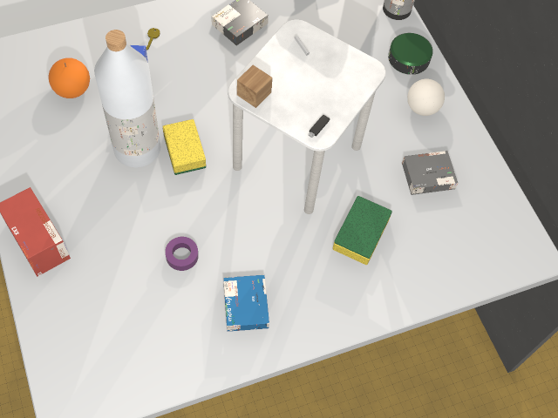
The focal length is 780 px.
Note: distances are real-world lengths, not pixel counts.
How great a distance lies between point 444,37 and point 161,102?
2.397 feet

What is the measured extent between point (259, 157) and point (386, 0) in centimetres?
45.1

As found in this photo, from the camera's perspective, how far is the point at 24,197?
4.330ft

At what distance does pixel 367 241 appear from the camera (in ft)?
4.461

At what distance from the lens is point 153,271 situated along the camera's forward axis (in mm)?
1348

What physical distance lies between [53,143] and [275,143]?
41.6cm

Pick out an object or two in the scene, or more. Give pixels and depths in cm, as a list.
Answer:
- ball [425,97]: 147.7 cm
- sponge [362,230]: 137.0 cm
- box [429,172]: 144.3 cm

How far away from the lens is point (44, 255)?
1.291 metres

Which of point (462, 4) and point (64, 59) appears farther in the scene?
point (462, 4)

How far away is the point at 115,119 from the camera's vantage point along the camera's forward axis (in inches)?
51.77

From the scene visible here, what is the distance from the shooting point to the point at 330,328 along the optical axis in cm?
131.6

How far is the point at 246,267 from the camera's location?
1.361 metres

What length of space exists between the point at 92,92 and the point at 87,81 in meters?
0.041

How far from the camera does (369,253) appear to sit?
1.349 m

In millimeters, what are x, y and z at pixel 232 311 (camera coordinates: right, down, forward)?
(-77, 169, 1294)

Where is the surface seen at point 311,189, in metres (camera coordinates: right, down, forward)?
(0.056, -0.033, 1.339)

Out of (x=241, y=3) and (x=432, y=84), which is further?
(x=241, y=3)

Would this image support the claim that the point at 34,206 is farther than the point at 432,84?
No
